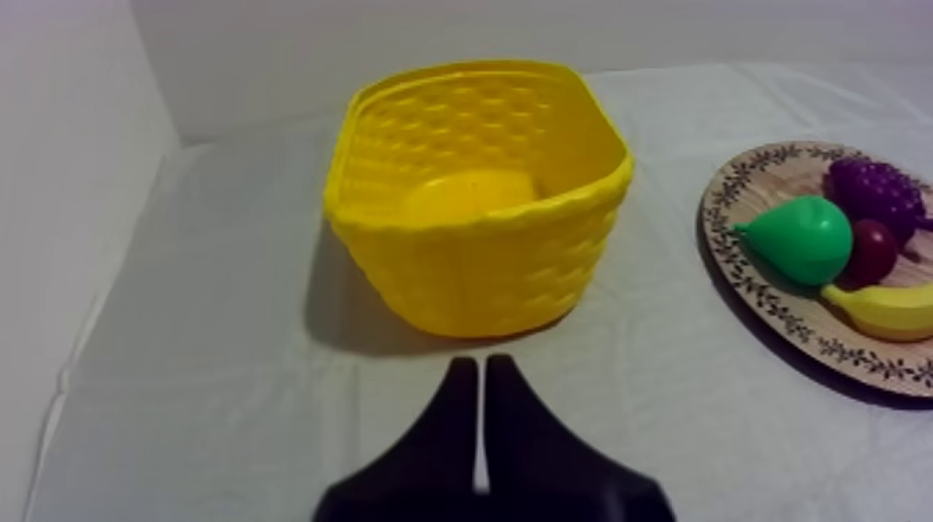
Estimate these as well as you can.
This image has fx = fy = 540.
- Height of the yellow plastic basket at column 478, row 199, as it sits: 11.5 centimetres
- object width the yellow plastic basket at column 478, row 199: 17.6 centimetres
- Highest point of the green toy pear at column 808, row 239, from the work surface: 6.3 centimetres
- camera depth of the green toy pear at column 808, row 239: 32.6 centimetres
